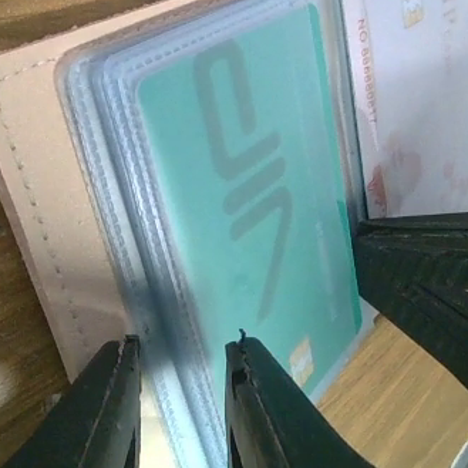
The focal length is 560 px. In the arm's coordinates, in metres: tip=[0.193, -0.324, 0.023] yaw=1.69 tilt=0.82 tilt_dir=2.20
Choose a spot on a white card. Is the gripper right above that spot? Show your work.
White card: at (410, 12)
Spot straight below the gripper: (163, 366)
Gap right in the image ≈ 0.080 m
Gap up in the image ≈ 0.071 m
Image right, in the arm's axes = (cos(yaw), sin(yaw)) = (cos(1.69), sin(1.69)) = (-0.119, 0.993)
Image up, in the arm's axes = (-sin(yaw), cos(yaw)) = (-0.993, -0.119)
Move = gap right * image right + gap up * image up = 0.080 * (-0.119, 0.993) + 0.071 * (-0.993, -0.119) = (-0.080, 0.071) m
Target = tip + move = (0.193, -0.324) + (-0.080, 0.071) = (0.113, -0.253) m
Distance to move = sqrt((-0.080)^2 + 0.071^2) = 0.107 m
Lined up (within 0.02 m)? 0.107 >= 0.02, so no
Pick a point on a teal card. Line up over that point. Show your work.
Teal card: at (235, 113)
Spot straight below the gripper: (163, 366)
Gap right in the image ≈ 0.014 m
Gap up in the image ≈ 0.045 m
Image right, in the arm's axes = (cos(yaw), sin(yaw)) = (cos(1.69), sin(1.69)) = (-0.119, 0.993)
Image up, in the arm's axes = (-sin(yaw), cos(yaw)) = (-0.993, -0.119)
Move = gap right * image right + gap up * image up = 0.014 * (-0.119, 0.993) + 0.045 * (-0.993, -0.119) = (-0.046, 0.009) m
Target = tip + move = (0.193, -0.324) + (-0.046, 0.009) = (0.147, -0.315) m
Distance to move = sqrt((-0.046)^2 + 0.009^2) = 0.047 m
Lined up already (within 0.02 m)? 0.047 >= 0.02, so no
